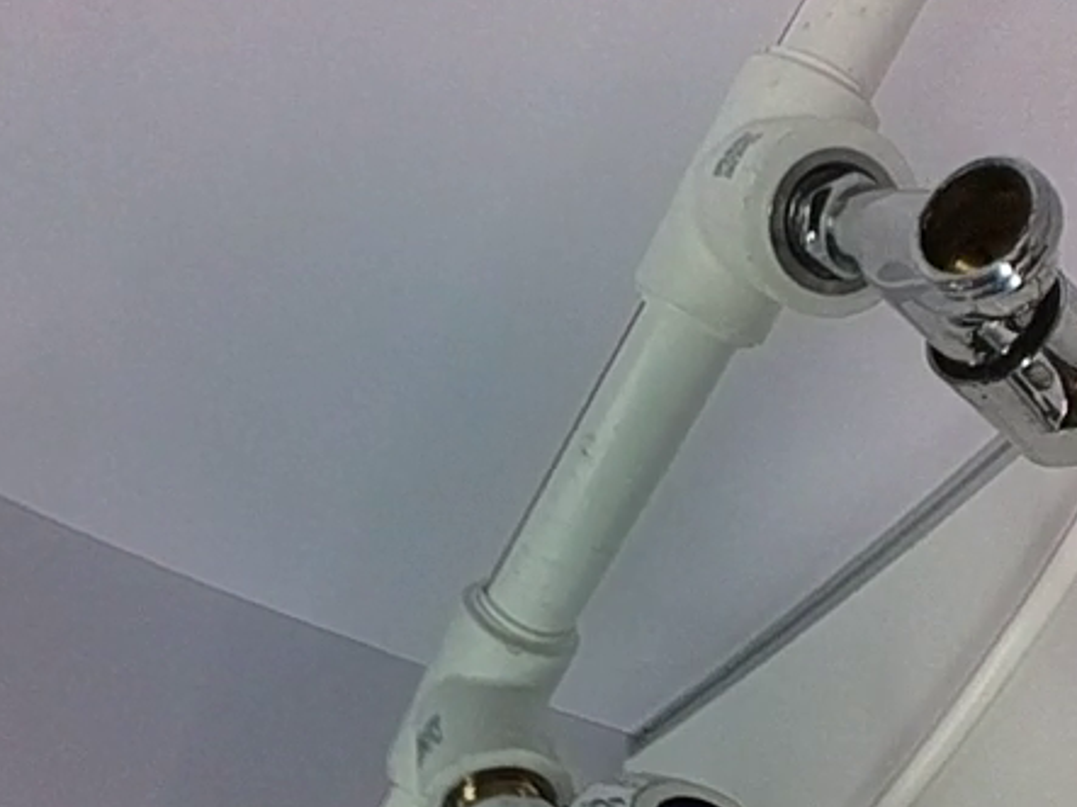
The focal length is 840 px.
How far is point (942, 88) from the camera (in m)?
0.436
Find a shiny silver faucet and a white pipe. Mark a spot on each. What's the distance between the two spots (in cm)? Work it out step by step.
Shiny silver faucet: at (959, 258), depth ~ 9.8 cm
White pipe: at (662, 375), depth ~ 18.0 cm
Gap in the image plane ~ 3.0 cm
Depth gap = 18.0 - 9.8 = 8.2 cm
Distance = sqrt(gap in the image plane**2 + depth gap**2) = sqrt(3.0**2 + 8.2**2) = 8.7 cm
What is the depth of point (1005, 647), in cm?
50.9
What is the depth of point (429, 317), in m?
0.613
